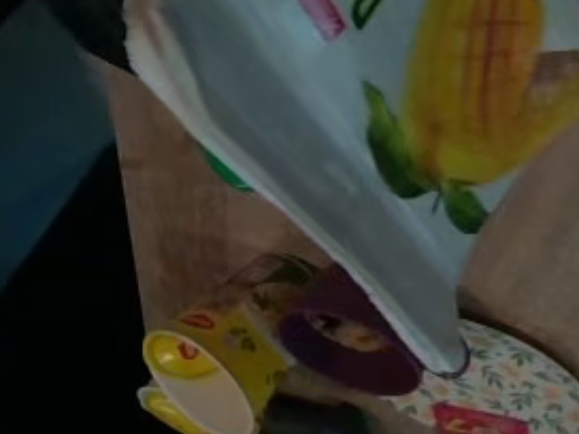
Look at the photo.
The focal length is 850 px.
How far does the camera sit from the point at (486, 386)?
55.5 cm
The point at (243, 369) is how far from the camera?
49.9 cm
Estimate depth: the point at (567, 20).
12.6 cm
